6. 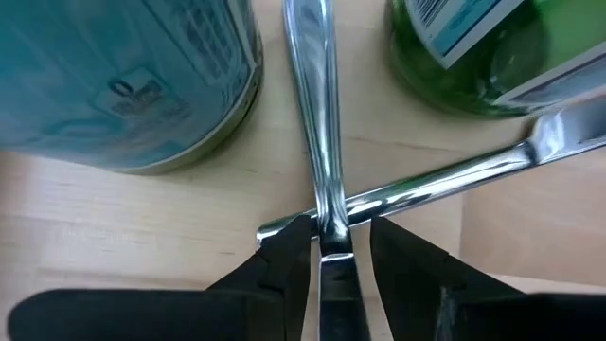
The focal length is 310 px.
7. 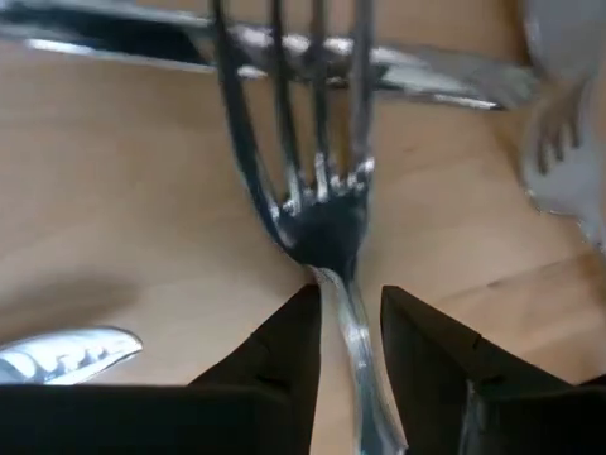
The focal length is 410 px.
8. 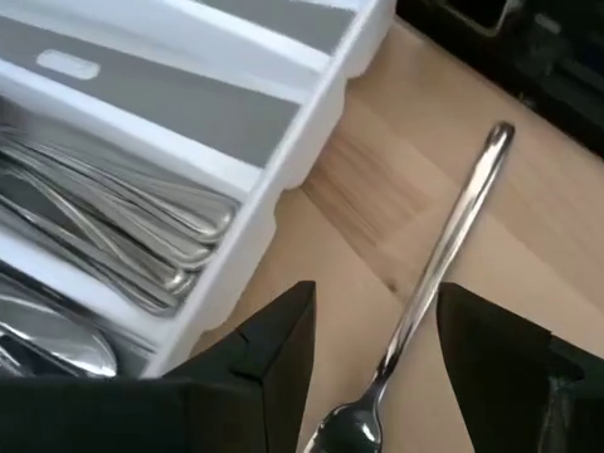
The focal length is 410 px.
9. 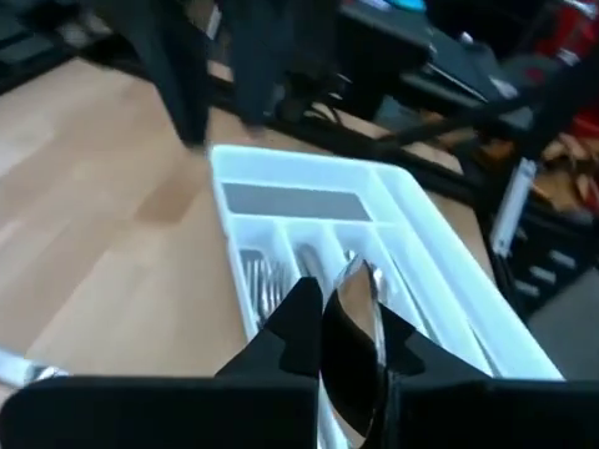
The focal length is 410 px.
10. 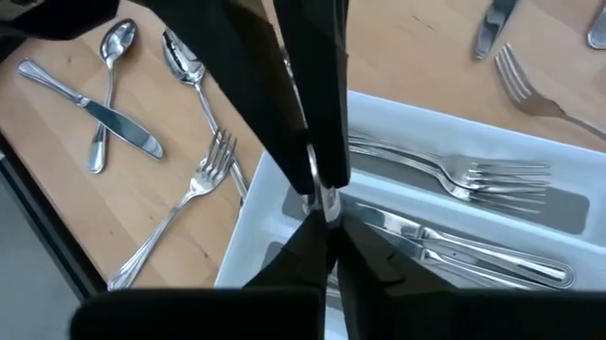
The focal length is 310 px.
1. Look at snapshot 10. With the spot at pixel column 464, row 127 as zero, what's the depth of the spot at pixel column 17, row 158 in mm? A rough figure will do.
About 118 mm
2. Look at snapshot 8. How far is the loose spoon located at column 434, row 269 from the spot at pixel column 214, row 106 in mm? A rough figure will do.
About 121 mm
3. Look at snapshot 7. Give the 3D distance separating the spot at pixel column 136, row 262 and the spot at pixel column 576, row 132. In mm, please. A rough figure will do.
About 114 mm
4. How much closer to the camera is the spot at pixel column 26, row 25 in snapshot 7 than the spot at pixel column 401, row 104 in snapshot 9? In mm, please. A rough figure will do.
931 mm
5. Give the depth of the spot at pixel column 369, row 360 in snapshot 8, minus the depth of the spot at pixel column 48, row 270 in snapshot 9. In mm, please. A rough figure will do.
-217 mm
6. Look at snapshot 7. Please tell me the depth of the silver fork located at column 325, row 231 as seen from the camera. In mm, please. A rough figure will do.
About 95 mm
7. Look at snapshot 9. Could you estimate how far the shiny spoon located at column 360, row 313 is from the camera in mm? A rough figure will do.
About 82 mm
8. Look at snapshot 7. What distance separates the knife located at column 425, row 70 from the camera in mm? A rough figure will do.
About 83 mm
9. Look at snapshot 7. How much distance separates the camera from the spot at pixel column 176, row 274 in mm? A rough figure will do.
About 96 mm
